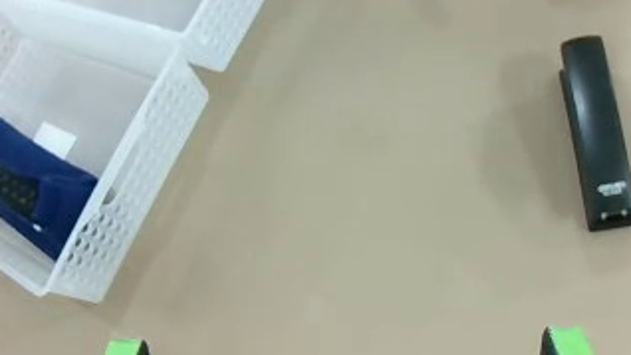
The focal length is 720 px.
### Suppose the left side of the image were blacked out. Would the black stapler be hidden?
no

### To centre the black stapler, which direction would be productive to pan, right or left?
right

